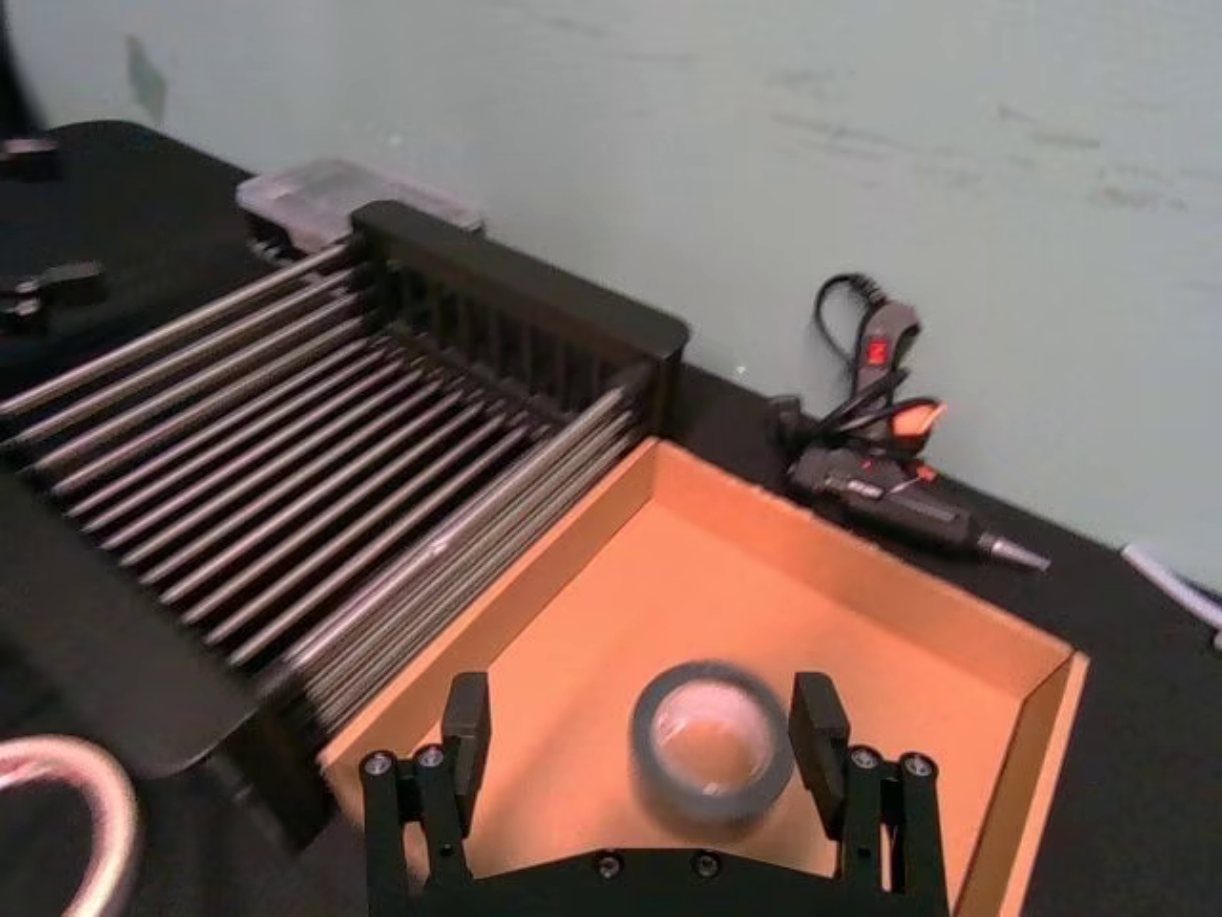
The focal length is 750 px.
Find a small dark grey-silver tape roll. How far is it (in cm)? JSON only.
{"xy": [745, 803], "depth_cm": 25.3}
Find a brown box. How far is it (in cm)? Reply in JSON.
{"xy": [676, 564], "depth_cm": 35.9}
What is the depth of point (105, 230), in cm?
57.0
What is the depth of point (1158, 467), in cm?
34.2
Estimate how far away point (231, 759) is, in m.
0.211
